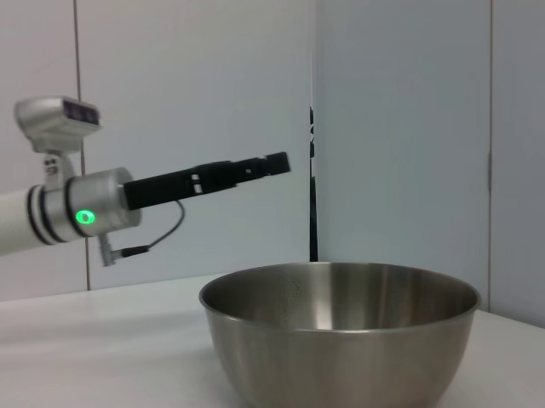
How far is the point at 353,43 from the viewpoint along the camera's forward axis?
34.71 inches

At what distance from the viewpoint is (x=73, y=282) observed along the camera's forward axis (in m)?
0.82

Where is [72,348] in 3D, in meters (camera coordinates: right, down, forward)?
(-0.222, 0.156, 0.563)

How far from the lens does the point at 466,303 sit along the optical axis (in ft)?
1.35

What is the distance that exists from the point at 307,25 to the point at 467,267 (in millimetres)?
535

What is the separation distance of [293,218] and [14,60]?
0.54 m

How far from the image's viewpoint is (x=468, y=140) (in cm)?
68.5

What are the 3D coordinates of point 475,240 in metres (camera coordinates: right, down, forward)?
(0.262, 0.047, 0.690)

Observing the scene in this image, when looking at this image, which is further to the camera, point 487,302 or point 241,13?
point 241,13

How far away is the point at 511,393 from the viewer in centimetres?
44.2

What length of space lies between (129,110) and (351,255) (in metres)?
0.46

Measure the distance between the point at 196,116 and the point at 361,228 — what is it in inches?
13.68

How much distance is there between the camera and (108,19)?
2.612 ft

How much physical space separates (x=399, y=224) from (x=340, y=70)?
30.2 centimetres

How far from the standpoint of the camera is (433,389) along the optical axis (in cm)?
35.6

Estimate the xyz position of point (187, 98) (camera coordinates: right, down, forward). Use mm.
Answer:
(-153, -181, 874)

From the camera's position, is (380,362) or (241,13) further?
(241,13)

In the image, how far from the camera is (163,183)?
0.48 meters

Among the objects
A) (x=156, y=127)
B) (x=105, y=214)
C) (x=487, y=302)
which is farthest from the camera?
(x=156, y=127)

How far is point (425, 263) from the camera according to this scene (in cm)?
77.8

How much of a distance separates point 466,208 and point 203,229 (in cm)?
44.6

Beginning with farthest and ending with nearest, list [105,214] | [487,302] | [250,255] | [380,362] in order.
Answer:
[250,255], [487,302], [105,214], [380,362]

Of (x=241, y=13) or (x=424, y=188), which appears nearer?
(x=424, y=188)
